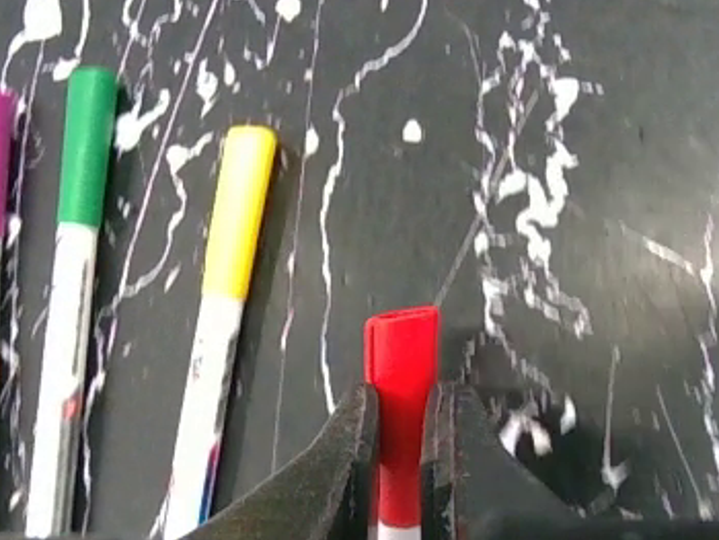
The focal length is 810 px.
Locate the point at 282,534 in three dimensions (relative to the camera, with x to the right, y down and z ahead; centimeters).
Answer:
(-0.7, 2.6, 7.9)

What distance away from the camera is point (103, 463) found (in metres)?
0.223

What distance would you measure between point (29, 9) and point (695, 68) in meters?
0.186

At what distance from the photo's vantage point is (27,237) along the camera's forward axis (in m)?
0.240

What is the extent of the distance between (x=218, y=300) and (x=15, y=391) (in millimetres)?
77

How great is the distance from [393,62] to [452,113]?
21 mm

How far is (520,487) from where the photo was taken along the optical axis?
0.090 meters

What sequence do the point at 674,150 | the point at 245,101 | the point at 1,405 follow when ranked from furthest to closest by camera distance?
the point at 1,405, the point at 245,101, the point at 674,150

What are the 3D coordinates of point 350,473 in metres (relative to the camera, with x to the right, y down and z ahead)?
(-0.001, 0.025, 0.097)

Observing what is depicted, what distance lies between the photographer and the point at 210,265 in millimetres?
203

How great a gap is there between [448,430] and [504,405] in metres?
0.069

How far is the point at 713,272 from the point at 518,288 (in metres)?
0.042

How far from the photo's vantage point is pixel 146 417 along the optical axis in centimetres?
21.8

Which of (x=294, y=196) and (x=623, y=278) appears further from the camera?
(x=294, y=196)

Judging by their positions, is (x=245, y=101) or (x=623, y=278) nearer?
(x=623, y=278)

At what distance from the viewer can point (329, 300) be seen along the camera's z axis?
0.199 meters

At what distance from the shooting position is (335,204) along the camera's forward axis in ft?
0.658

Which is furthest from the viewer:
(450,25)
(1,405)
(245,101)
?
(1,405)

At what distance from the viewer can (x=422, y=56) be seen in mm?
195

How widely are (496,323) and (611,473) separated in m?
0.041

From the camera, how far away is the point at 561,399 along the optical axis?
0.173m

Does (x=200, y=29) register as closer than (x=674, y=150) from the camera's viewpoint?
No

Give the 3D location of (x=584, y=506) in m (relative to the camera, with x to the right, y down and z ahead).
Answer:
(0.049, 0.051, 0.169)
